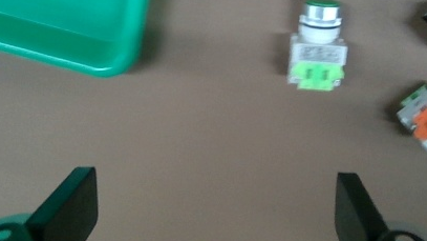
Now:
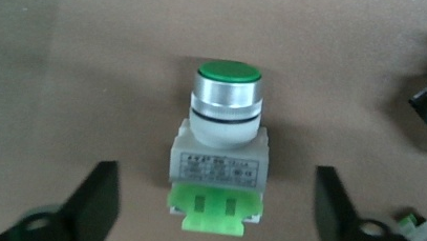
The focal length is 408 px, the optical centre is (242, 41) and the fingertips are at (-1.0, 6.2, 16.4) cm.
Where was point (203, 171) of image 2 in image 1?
[311, 55]
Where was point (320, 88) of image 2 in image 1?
[370, 12]
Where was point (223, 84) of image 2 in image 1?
[321, 8]
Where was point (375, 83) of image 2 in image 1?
[402, 8]
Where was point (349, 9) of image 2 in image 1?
out of view
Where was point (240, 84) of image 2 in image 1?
[329, 8]
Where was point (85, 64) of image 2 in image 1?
[237, 1]
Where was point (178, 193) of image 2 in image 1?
[297, 68]
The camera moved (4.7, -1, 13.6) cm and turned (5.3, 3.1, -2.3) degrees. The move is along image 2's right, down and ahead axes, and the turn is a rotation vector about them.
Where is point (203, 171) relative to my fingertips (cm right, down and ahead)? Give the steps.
In image 1: (311, 55)
Lens distortion: small
Without the rotation = (311, 55) rotated by (-5.3, -3.1, 2.3) degrees = (288, 95)
Parallax in x = 288 - 203 = 85 px
Pixels from centre = 288 - 242 = 46 px
Depth = (focal length × move right - pixels from centre × move ahead) / parallax = (408 × 4.7 - 46 × 13.6) / 85 = (1917.6 - 625.6) / 85 = 1292 / 85 = 15.2 cm
Right of the camera = (x - centre x) × depth / focal length = (203 - 242) × 15.2 / 408 = -1.5 cm
Down from the camera = (y - centre y) × depth / focal length = (171 - 41) × 15.2 / 408 = 4.8 cm
Offset = (right, down, depth) - fingertips = (-1.5, 4.8, 15.2) - (-1.0, 6.2, 16.4) = (-0.5, -1.4, -1.2) cm
Between the fingers? maybe
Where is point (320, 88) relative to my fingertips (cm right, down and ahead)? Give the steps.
In image 1: (370, 12)
Lens distortion: small
Without the rotation = (370, 12) rotated by (-5.3, -3.1, 2.3) degrees = (346, 55)
Parallax in y = 55 - 88 = -33 px
Pixels from centre = 55 - 41 = 14 px
Depth = (focal length × move down - pixels from centre × move ahead) / parallax = (408 × (-1) - 14 × 13.6) / (-33) = (-408 - 190.4) / (-33) = -598.4 / (-33) = 18.1 cm
Right of the camera = (x - centre x) × depth / focal length = (320 - 242) × 18.1 / 408 = 3.5 cm
Down from the camera = (y - centre y) × depth / focal length = (88 - 41) × 18.1 / 408 = 2.1 cm
Offset = (right, down, depth) - fingertips = (3.5, 2.1, 18.1) - (-1.0, 6.2, 16.4) = (4.5, -4.1, 1.7) cm
Between the fingers? no
